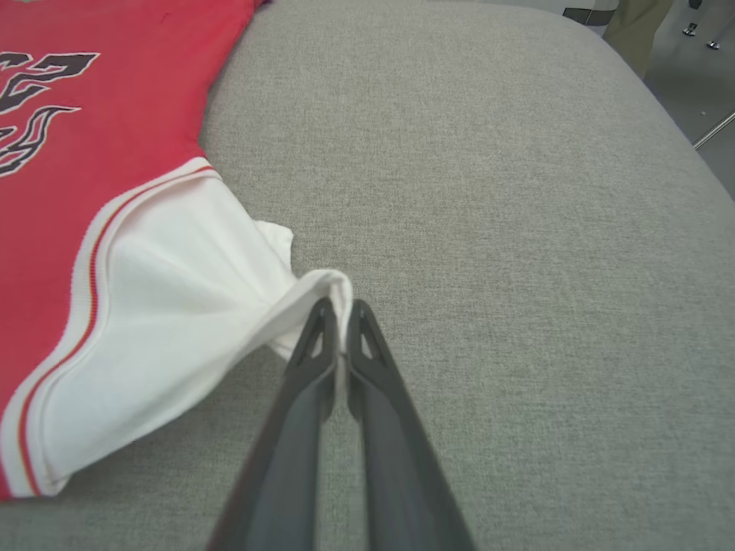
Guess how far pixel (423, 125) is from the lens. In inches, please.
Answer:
9.2
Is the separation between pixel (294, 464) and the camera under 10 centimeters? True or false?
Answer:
True.
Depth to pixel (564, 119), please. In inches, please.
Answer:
10.2
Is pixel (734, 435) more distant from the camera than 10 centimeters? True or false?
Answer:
True.
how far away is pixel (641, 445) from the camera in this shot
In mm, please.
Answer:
153
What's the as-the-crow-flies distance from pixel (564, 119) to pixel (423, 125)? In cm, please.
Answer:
9.9
